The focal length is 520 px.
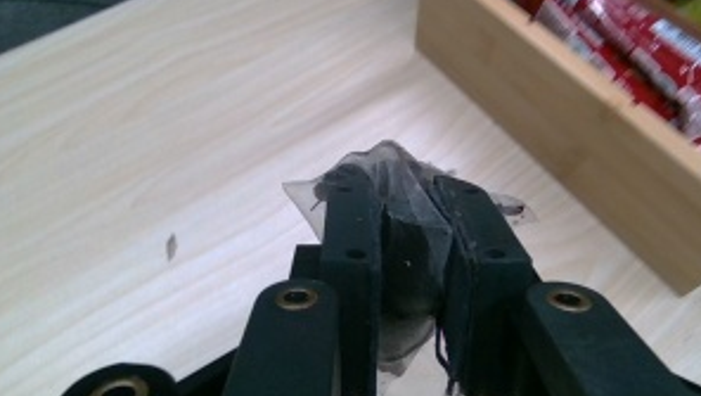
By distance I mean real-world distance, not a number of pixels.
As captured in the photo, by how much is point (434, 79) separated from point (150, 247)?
0.214m

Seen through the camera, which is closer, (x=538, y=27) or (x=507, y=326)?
(x=507, y=326)

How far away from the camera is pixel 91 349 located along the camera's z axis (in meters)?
0.272

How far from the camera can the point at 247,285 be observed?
0.937 feet

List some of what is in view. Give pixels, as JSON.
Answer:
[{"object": "dark mesh tea bag", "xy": [403, 195]}]

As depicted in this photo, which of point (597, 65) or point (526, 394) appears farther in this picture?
point (597, 65)

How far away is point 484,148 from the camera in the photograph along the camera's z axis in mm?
325

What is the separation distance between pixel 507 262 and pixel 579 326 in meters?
0.014

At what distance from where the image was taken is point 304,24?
390 millimetres

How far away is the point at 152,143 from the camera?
1.110 feet

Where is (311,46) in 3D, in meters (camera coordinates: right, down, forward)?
(-0.029, -0.111, 0.378)

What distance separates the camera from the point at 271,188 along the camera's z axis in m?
0.317

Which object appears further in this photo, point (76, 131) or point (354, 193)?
point (76, 131)

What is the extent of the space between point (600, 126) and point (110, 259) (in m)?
0.277

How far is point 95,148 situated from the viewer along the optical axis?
33.9 cm

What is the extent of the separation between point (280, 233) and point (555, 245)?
0.516ft

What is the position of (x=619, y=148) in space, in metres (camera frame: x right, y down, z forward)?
(0.134, -0.025, 0.253)

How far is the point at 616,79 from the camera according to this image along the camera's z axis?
10.12 inches
